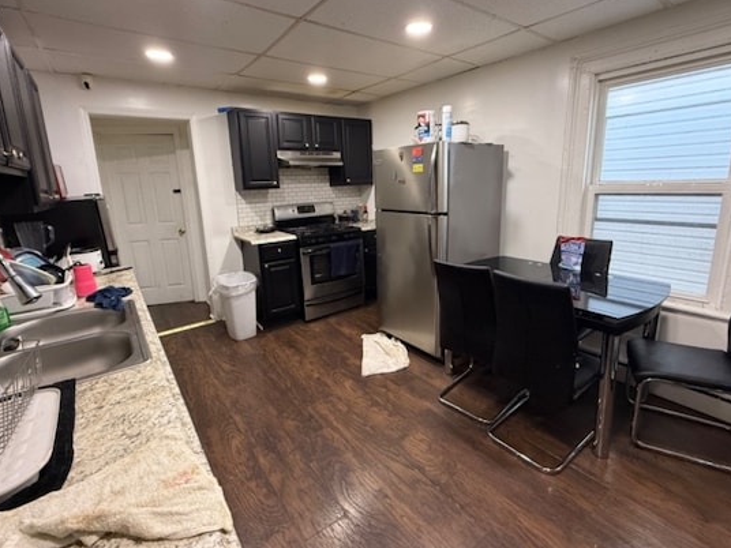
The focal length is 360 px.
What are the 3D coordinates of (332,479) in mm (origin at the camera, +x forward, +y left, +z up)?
(1844, 167, -1007)

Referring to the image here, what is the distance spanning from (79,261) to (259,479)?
6.29 ft

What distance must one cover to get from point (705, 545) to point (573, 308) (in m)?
1.01

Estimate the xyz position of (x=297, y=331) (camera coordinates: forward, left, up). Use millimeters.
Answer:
(3513, 656, -548)

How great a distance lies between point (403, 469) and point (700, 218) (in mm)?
2248

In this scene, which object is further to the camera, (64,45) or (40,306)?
(64,45)

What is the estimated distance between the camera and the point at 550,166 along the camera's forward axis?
269cm

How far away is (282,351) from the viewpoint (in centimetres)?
314

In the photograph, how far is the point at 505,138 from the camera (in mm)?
2916

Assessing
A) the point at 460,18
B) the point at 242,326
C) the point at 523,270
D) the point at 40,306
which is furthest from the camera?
the point at 242,326

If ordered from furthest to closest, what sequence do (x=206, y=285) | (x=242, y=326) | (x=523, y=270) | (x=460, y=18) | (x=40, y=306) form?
(x=206, y=285) > (x=242, y=326) > (x=523, y=270) > (x=460, y=18) > (x=40, y=306)

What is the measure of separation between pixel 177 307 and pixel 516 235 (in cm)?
373

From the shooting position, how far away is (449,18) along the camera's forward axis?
2.04m

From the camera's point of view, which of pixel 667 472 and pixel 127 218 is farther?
pixel 127 218

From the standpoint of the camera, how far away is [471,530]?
157cm

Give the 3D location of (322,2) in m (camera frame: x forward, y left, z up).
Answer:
(1.82, 0.23, 1.44)

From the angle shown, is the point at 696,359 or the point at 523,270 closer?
the point at 696,359

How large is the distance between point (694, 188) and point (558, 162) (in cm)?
81

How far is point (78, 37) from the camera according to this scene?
2.14 m

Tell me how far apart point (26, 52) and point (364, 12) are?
233 cm

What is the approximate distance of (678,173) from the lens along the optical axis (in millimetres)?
2170

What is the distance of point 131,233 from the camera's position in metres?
3.96

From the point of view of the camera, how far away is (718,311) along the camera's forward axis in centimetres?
211
